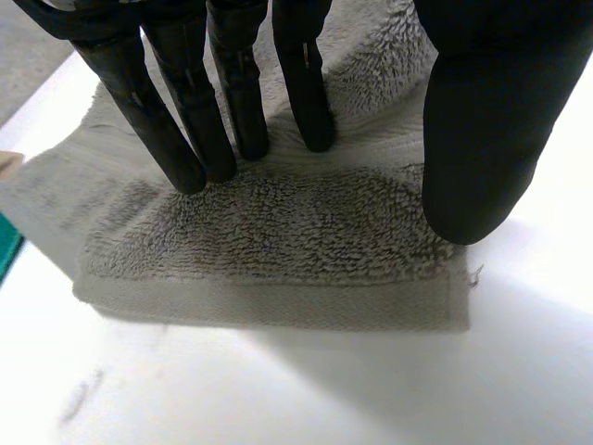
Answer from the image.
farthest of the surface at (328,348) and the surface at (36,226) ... the surface at (36,226)
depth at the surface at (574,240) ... 4.2 inches
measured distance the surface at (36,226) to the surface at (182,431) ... 8.2 inches
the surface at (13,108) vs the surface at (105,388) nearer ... the surface at (105,388)
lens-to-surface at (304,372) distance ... 4.8 inches
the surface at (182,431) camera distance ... 5.1 inches
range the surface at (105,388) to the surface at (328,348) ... 4.1 inches
